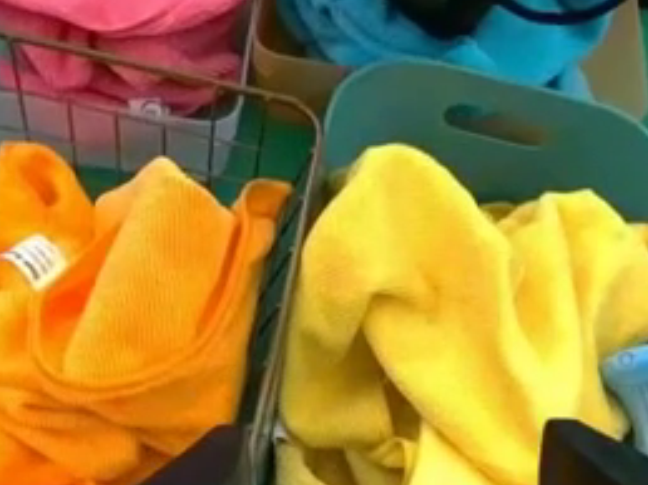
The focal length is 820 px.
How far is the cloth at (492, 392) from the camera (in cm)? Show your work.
Physical size ~ 16.2 cm
Edges: (288, 342), (625, 425)
Apparent size = sqrt((625 - 288)**2 + (425 - 342)**2) = 347 px
Depth = focal length * physical size / apparent size = 820 * 16.2 / 347 = 38.3 cm
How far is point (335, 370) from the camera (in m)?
0.38
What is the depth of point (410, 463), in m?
0.35
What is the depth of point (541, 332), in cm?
35.5
